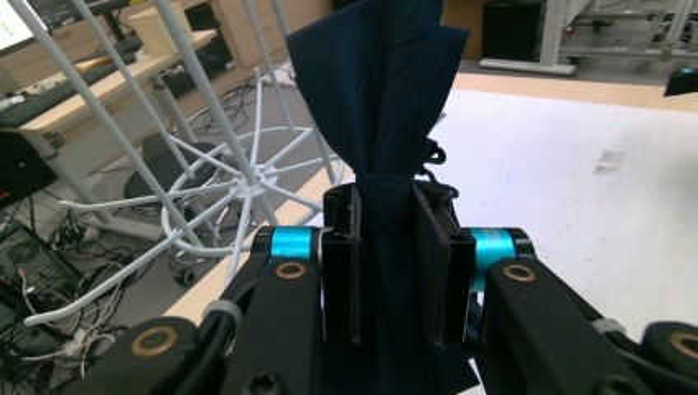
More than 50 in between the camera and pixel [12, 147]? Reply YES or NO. YES
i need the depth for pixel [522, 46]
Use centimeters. Roughly 197.5 cm.
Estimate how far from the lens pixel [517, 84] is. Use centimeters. Somewhere near 64.0 cm.
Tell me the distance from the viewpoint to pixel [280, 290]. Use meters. The camera is 0.065 m from pixel [280, 290].
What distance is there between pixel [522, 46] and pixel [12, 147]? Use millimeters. 2903 mm
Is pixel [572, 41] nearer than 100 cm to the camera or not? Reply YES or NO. NO
